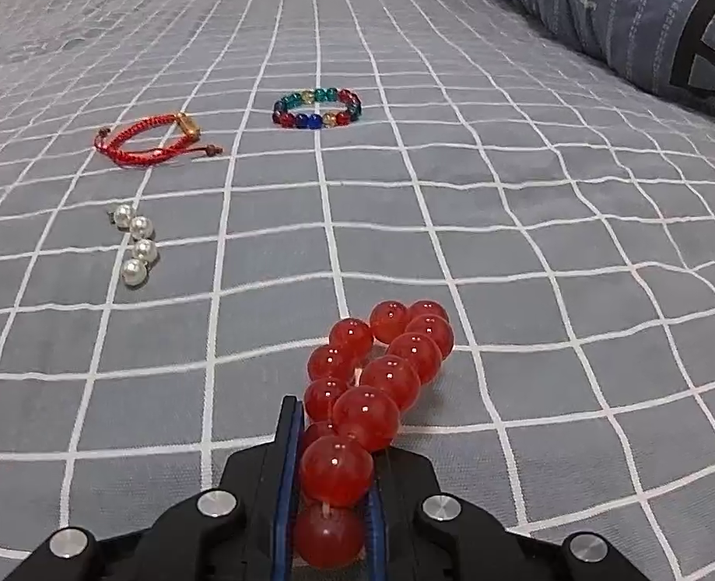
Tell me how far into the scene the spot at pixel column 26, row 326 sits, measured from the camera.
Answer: The spot at pixel column 26, row 326 is at a depth of 17.2 cm.
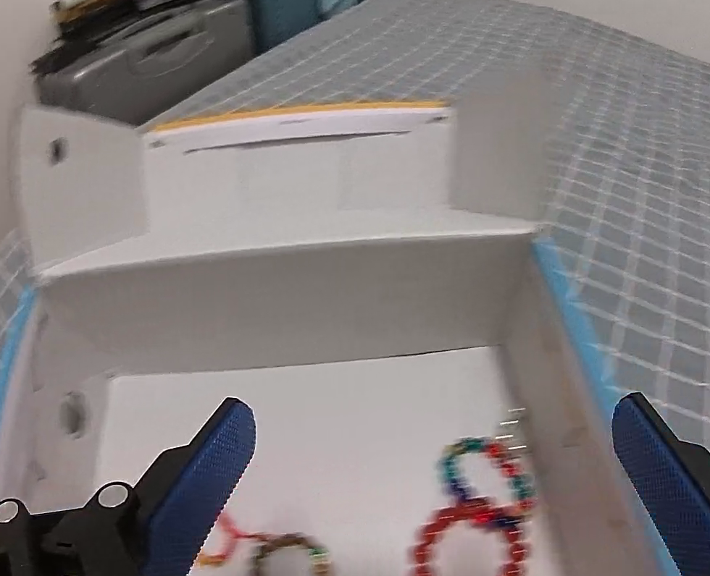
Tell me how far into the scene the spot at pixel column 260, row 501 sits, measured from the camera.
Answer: The spot at pixel column 260, row 501 is at a depth of 26.8 cm.
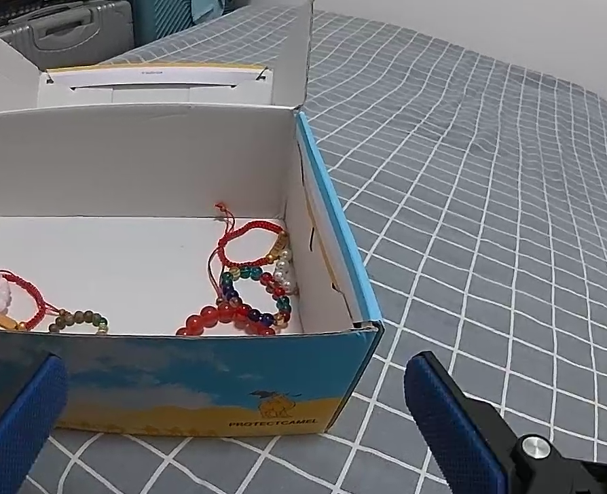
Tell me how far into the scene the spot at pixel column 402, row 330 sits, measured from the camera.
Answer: The spot at pixel column 402, row 330 is at a depth of 32.9 cm.
